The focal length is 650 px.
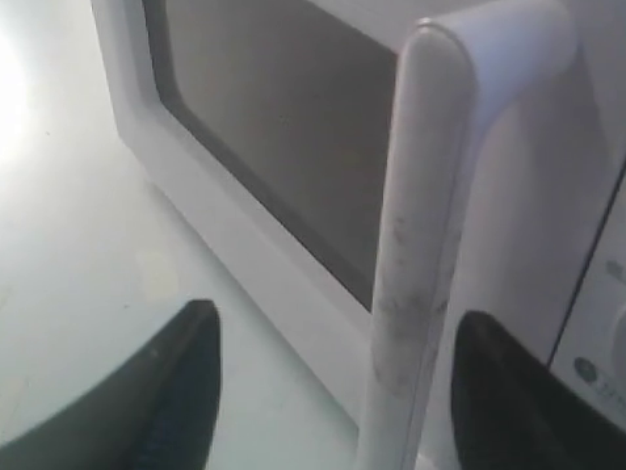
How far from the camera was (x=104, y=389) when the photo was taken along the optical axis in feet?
0.29

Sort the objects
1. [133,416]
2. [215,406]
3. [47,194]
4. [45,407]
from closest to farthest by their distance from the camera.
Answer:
[133,416] < [215,406] < [45,407] < [47,194]

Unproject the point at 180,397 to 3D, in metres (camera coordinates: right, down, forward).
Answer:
(-0.018, 0.022, 0.093)

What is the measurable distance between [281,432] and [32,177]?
0.25 meters

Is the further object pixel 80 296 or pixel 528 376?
pixel 80 296

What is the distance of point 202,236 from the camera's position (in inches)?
13.84

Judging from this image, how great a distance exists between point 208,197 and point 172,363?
0.24 metres

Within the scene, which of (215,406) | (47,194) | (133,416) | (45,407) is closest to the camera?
(133,416)

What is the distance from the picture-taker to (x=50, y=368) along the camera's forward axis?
31.6cm

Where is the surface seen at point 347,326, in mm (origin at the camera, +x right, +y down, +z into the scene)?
(13, 35, 252)

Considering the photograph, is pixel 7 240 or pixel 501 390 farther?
pixel 7 240

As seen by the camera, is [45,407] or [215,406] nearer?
[215,406]

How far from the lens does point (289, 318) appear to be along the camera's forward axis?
0.967ft

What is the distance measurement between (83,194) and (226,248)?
0.14 metres

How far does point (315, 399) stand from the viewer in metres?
0.30

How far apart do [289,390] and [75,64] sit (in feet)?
1.22

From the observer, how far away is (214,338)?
0.11 metres

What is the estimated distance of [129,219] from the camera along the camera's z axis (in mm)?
396

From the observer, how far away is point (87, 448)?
73mm

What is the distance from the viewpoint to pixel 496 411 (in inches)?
3.74

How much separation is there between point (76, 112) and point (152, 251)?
0.17 m

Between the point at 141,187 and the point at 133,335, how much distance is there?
122mm

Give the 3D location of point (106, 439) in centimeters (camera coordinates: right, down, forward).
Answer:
(-2.3, 2.2, 7.5)
